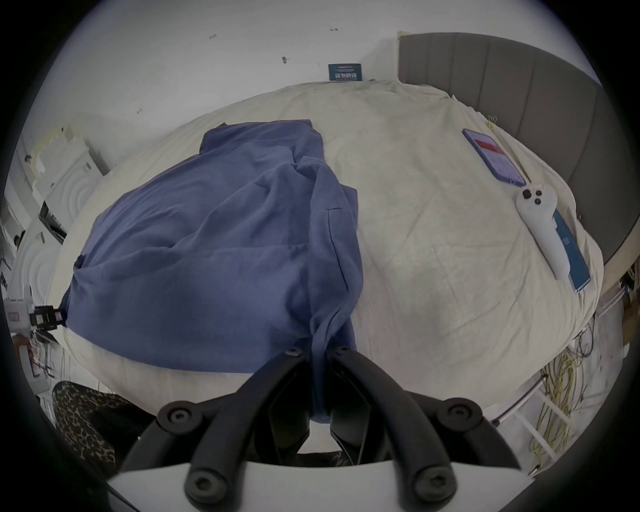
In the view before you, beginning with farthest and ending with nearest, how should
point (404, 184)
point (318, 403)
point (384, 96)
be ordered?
point (384, 96)
point (404, 184)
point (318, 403)

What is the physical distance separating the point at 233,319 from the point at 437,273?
0.543ft

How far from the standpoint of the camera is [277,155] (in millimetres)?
223

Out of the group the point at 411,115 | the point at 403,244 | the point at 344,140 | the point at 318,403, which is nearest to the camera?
the point at 318,403

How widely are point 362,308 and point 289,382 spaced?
77mm

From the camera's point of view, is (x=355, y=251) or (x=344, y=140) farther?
(x=344, y=140)

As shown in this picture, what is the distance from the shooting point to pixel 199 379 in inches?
4.53

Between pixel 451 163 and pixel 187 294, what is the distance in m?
0.349

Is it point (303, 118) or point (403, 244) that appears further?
point (303, 118)

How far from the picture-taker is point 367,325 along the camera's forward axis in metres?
0.122

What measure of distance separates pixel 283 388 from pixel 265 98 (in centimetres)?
83.8

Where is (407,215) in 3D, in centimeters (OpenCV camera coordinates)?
(8.2, -3.9, 16.4)

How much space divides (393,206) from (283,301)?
0.133 metres

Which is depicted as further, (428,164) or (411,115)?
(411,115)

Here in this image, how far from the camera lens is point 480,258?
13.2 centimetres

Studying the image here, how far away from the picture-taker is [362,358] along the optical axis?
0.078 meters

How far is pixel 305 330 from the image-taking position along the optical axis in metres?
0.125

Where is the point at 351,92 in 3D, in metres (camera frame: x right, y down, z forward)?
(0.095, -0.507, 0.435)

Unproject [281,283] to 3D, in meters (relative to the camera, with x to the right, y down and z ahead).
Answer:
(-0.029, 0.020, 0.138)

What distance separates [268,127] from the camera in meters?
0.262

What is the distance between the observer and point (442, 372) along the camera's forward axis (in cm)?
9.7

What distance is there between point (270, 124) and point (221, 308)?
0.295m

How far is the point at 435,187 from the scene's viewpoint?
18.1 centimetres
